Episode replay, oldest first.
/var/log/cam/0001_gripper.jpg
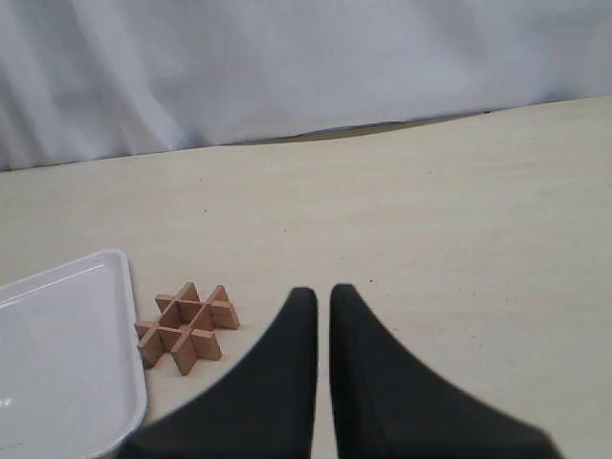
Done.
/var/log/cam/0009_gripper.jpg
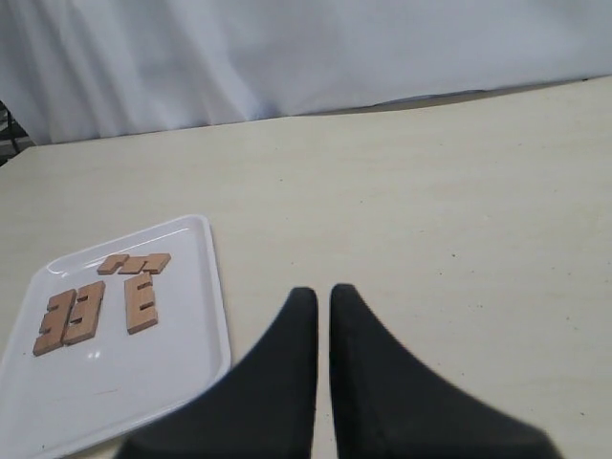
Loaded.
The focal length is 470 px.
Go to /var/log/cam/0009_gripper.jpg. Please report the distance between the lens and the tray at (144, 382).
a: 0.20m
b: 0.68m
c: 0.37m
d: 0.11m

c

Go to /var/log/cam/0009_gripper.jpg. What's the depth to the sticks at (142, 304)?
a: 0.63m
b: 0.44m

b

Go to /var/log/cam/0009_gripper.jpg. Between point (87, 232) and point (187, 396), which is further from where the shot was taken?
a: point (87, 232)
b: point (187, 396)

a

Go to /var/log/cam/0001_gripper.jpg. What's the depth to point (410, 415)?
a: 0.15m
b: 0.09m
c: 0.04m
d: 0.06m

d

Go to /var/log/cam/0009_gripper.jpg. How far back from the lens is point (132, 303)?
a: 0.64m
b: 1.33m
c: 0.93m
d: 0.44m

d

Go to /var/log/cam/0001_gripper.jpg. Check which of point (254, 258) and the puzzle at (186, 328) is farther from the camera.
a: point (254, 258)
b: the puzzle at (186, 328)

a

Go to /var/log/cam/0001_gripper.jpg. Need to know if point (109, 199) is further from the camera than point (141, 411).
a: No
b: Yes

b

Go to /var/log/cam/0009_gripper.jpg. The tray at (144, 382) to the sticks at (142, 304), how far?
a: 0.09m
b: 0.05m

a

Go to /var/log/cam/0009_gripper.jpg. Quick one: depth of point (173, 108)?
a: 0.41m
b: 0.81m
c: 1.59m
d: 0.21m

b

